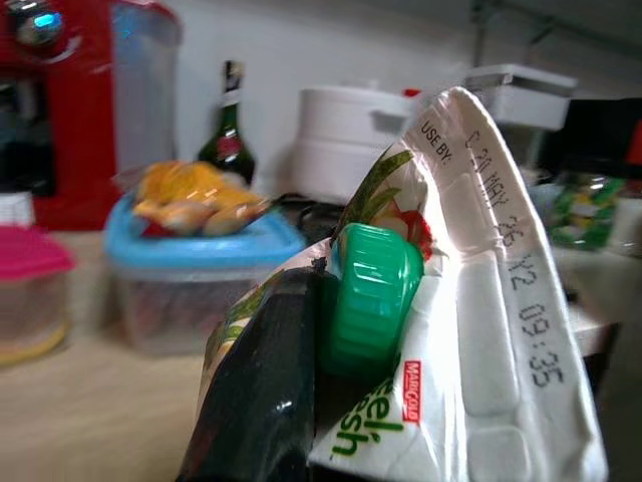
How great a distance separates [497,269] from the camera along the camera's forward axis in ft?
0.223

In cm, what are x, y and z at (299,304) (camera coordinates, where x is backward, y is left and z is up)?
(-6.8, 0.4, -1.1)

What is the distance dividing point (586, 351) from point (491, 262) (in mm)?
378

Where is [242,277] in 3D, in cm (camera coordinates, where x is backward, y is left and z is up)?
(-25.1, 5.1, -2.3)

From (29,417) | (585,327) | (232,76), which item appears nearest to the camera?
(29,417)

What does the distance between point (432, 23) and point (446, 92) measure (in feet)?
2.899

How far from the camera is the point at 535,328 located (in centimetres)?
6.1

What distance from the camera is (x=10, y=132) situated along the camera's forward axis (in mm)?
477

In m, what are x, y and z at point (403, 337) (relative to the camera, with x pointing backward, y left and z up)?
(-0.065, -0.013, -0.015)

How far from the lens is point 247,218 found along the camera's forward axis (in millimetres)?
269

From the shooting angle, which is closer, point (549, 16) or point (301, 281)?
point (301, 281)

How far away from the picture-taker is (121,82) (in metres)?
0.453

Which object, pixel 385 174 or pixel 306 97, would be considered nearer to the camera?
pixel 385 174

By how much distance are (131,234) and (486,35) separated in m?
0.917

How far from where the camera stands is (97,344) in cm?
25.5

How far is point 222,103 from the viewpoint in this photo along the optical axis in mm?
621

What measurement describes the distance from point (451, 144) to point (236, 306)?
6.8cm

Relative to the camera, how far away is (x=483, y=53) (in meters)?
0.904

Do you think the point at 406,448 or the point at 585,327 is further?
the point at 585,327

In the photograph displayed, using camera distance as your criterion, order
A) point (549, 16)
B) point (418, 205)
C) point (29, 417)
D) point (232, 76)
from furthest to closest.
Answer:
point (549, 16) → point (232, 76) → point (29, 417) → point (418, 205)

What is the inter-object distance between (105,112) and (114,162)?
2.13 inches

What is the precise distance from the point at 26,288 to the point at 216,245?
0.102 metres

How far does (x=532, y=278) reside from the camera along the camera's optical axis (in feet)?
0.209
